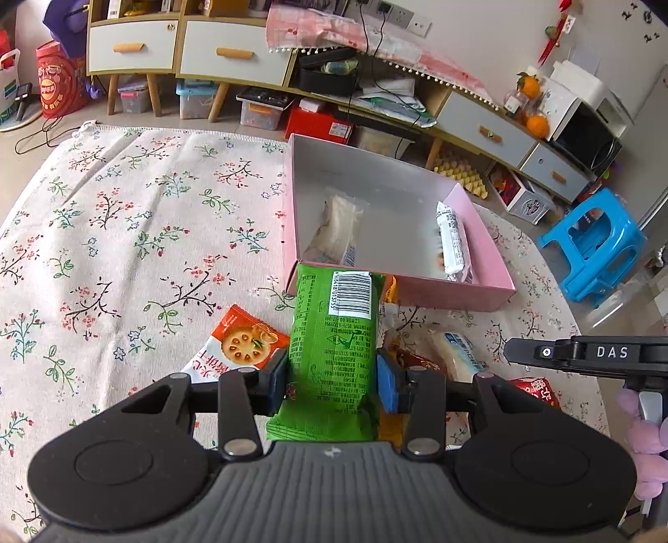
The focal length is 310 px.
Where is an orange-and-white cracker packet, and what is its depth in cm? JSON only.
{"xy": [242, 342], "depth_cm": 21.1}
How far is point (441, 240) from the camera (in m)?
0.363
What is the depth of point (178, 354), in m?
0.201
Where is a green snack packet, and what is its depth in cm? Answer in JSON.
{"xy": [332, 336], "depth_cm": 14.7}
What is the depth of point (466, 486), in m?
0.045
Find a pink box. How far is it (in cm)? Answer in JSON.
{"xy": [400, 236], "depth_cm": 36.0}
